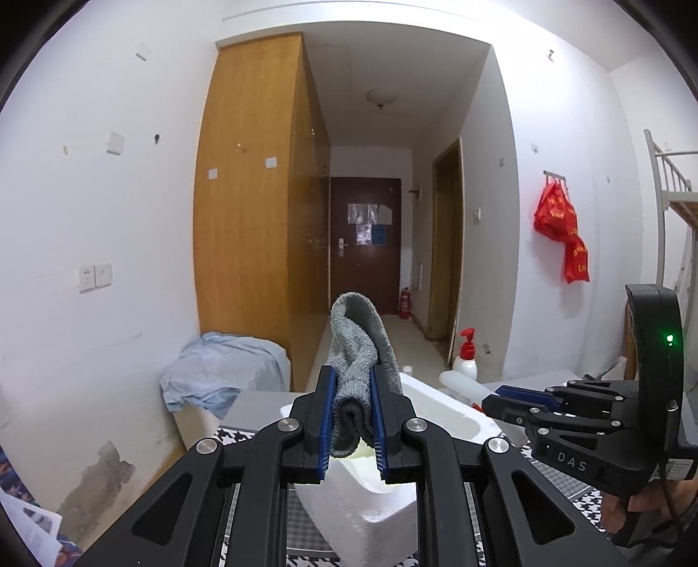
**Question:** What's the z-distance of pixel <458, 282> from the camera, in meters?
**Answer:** 2.200

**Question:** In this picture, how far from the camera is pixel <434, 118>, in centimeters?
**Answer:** 236.0

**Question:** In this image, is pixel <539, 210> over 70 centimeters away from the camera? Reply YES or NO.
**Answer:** YES

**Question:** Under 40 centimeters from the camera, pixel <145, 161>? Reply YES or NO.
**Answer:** NO

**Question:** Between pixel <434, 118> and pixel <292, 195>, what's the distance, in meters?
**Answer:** 2.115

